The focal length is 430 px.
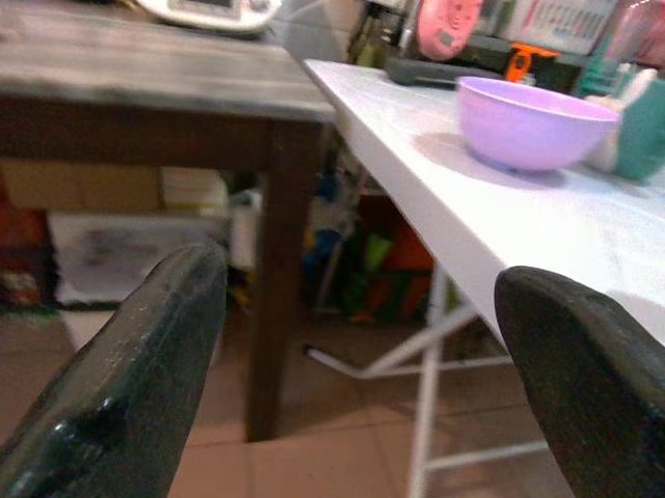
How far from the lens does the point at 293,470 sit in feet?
2.776

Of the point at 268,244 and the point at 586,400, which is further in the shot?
the point at 268,244

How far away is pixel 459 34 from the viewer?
2.536ft

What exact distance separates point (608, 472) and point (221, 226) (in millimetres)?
1013

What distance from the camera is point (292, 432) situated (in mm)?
914

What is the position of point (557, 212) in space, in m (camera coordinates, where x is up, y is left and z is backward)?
(0.028, -0.181, -0.346)

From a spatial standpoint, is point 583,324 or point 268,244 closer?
point 583,324

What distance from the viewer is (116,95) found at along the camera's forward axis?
0.418 m

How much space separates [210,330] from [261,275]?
55.6cm

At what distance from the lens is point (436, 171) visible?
1.262 feet

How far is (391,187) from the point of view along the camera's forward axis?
422mm

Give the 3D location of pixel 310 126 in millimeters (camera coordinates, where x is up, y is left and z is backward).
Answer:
(144, 33, -502)

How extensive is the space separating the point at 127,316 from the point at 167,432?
0.020 metres

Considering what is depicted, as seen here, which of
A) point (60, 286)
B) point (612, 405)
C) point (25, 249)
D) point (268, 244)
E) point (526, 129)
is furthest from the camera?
point (25, 249)

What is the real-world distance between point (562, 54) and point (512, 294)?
1009 mm

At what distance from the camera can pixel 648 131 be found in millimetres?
418

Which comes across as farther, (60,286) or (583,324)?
(60,286)

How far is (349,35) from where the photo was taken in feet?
3.552

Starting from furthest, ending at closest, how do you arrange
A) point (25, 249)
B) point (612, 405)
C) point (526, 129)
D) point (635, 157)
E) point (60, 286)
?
1. point (25, 249)
2. point (60, 286)
3. point (635, 157)
4. point (526, 129)
5. point (612, 405)

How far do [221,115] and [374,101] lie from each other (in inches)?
8.37

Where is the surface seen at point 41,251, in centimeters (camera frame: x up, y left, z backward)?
(-1.3, 70.1, -98.6)

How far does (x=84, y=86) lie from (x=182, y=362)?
43.4 centimetres

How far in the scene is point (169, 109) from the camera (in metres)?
0.449
